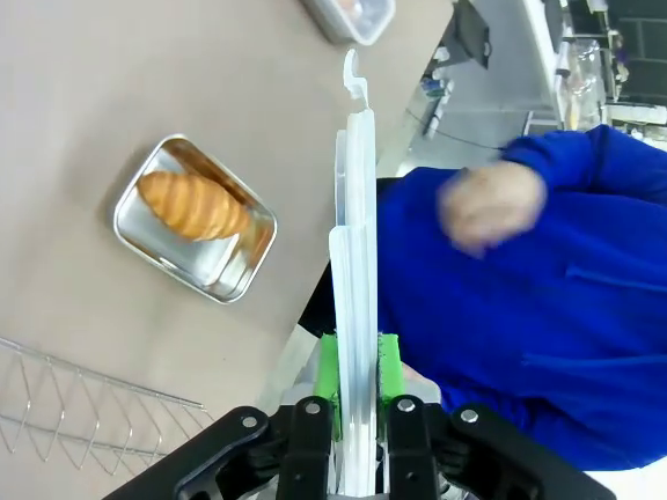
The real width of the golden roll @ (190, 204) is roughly 2.8 inches.
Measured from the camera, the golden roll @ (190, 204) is 17.0 inches away.
